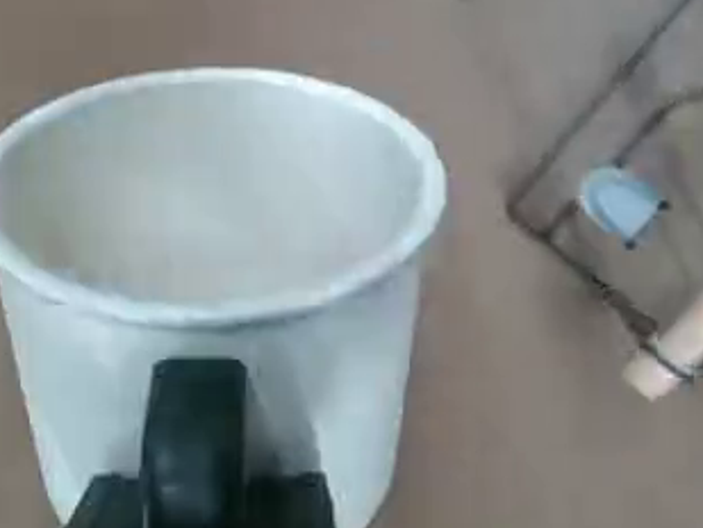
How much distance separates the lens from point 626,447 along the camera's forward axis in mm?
483

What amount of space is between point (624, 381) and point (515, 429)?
2.46 inches

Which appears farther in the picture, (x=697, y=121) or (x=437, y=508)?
(x=437, y=508)

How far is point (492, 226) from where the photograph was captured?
0.478 metres

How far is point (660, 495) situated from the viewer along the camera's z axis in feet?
1.585

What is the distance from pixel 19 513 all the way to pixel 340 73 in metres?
0.348

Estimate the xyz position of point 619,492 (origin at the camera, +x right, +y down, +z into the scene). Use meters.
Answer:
(0.142, 0.122, 0.487)

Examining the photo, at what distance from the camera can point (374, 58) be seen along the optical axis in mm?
476

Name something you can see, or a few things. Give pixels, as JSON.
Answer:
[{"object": "white cup", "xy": [208, 274]}]

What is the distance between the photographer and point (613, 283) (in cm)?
47.1

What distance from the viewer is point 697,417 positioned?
474 mm

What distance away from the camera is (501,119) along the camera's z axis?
0.469 metres

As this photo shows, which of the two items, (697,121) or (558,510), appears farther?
(558,510)

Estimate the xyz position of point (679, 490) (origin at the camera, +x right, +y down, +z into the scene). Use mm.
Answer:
(170, 118, 481)

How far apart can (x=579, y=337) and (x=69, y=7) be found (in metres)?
0.344

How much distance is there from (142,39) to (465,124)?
0.190 meters

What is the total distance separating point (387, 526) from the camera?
0.513m
